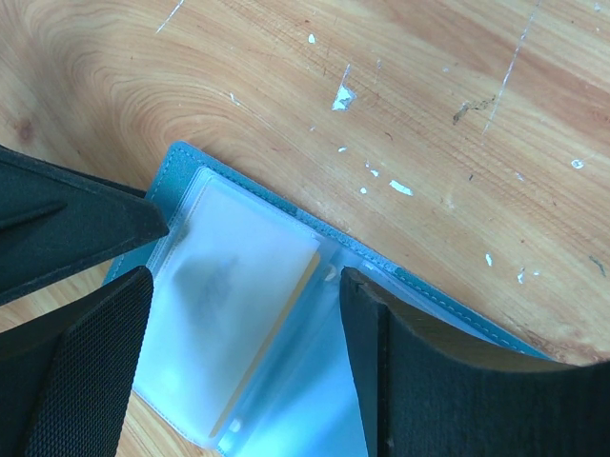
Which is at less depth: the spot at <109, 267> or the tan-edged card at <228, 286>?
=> The tan-edged card at <228, 286> is closer to the camera.
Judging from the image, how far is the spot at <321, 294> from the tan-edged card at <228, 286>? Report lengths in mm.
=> Estimated: 35 mm.
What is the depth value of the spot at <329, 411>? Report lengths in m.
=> Maybe 0.156 m.
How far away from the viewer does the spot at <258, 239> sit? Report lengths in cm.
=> That's 15.1 cm.
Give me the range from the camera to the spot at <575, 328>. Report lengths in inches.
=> Estimated at 5.5 in.
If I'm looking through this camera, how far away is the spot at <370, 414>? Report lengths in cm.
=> It's about 11.1 cm away.
